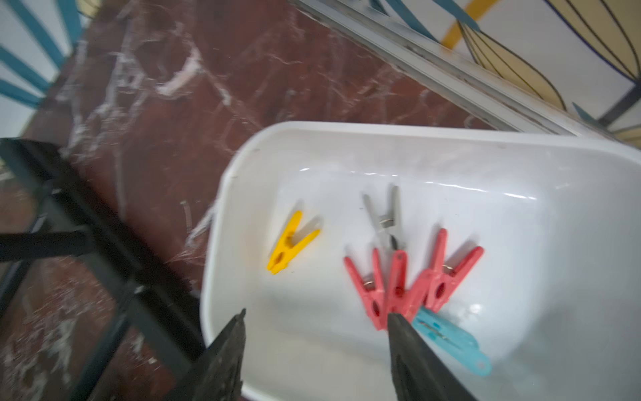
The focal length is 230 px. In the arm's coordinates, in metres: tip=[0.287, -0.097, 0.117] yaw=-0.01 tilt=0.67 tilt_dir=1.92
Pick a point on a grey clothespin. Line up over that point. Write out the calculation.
Grey clothespin: at (385, 219)
Spot straight below the gripper: (346, 281)
Gap right in the picture ≈ 0.032 m
Gap up in the picture ≈ 0.047 m
Picture right, in the arm's axes = (cos(yaw), sin(yaw)) = (cos(-0.01), sin(-0.01)) = (1.000, -0.010)
Picture up, in the arm's axes = (-sin(yaw), cos(yaw)) = (0.010, 1.000)
Move = gap right × picture right + gap up × picture up = 0.032 × (1.000, -0.010) + 0.047 × (0.010, 1.000) = (0.032, 0.047) m
Goal = tip + move = (0.287, -0.097) + (0.032, 0.047) = (0.319, -0.050) m
Length of the move = √(0.032² + 0.047²) = 0.057 m
Lined up before the move (within 0.02 m)? 0.057 ≥ 0.02, so no
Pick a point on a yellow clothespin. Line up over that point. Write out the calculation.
Yellow clothespin: at (291, 248)
Spot straight below the gripper: (346, 281)
Gap right in the picture ≈ -0.047 m
Gap up in the picture ≈ 0.025 m
Picture right, in the arm's axes = (cos(yaw), sin(yaw)) = (cos(-0.01), sin(-0.01)) = (1.000, -0.010)
Picture up, in the arm's axes = (-sin(yaw), cos(yaw)) = (0.010, 1.000)
Move = gap right × picture right + gap up × picture up = -0.047 × (1.000, -0.010) + 0.025 × (0.010, 1.000) = (-0.047, 0.025) m
Goal = tip + move = (0.287, -0.097) + (-0.047, 0.025) = (0.240, -0.072) m
Length of the move = √((-0.047)² + 0.025²) = 0.053 m
Lined up before the move (within 0.02 m)? 0.053 ≥ 0.02, so no
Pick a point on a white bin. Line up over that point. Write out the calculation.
White bin: at (312, 126)
Spot straight below the gripper: (346, 281)
Gap right in the picture ≈ -0.012 m
Gap up in the picture ≈ 0.099 m
Picture right, in the arm's axes = (cos(yaw), sin(yaw)) = (cos(-0.01), sin(-0.01)) = (1.000, -0.010)
Picture up, in the arm's axes = (-sin(yaw), cos(yaw)) = (0.010, 1.000)
Move = gap right × picture right + gap up × picture up = -0.012 × (1.000, -0.010) + 0.099 × (0.010, 1.000) = (-0.011, 0.099) m
Goal = tip + move = (0.287, -0.097) + (-0.011, 0.099) = (0.276, 0.002) m
Length of the move = √((-0.011)² + 0.099²) = 0.100 m
Lined up before the move (within 0.02 m)? 0.100 ≥ 0.02, so no
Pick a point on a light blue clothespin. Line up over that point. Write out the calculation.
Light blue clothespin: at (451, 338)
Spot straight below the gripper: (346, 281)
Gap right in the picture ≈ 0.072 m
Gap up in the picture ≈ -0.029 m
Picture right, in the arm's axes = (cos(yaw), sin(yaw)) = (cos(-0.01), sin(-0.01)) = (1.000, -0.010)
Picture up, in the arm's axes = (-sin(yaw), cos(yaw)) = (0.010, 1.000)
Move = gap right × picture right + gap up × picture up = 0.072 × (1.000, -0.010) + (-0.029) × (0.010, 1.000) = (0.072, -0.030) m
Goal = tip + move = (0.287, -0.097) + (0.072, -0.030) = (0.359, -0.127) m
Length of the move = √(0.072² + (-0.030)²) = 0.078 m
Lined up before the move (within 0.02 m)? 0.078 ≥ 0.02, so no
